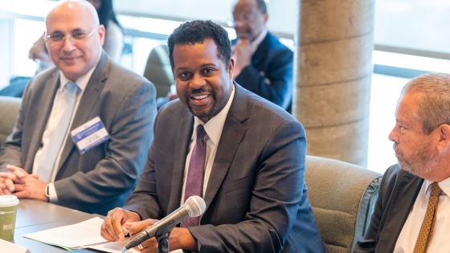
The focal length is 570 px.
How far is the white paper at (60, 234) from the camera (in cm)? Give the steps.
Endpoints: (26, 237), (102, 219)
True size: about 31.8 cm
Size in pixels = sqrt((102 - 26)^2 + (237 - 219)^2) = 78 px
Distance from the camera = focal length * true size / size in pixels = 570 * 31.8 / 78 = 232.4 cm
